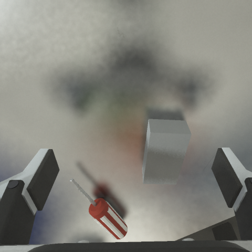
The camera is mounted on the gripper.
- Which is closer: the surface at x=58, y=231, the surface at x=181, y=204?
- Should be the surface at x=181, y=204.
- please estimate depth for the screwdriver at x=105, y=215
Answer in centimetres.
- Its depth is about 19.7 centimetres.
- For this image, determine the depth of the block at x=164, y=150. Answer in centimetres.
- Roughly 14.2 centimetres from the viewpoint.
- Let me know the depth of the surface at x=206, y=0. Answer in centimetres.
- Estimated at 9.9 centimetres.
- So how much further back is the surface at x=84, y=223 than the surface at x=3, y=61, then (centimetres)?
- About 11.8 centimetres further away.
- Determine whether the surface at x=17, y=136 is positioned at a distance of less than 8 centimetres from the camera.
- no
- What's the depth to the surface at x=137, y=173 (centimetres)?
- Roughly 18.4 centimetres from the viewpoint.
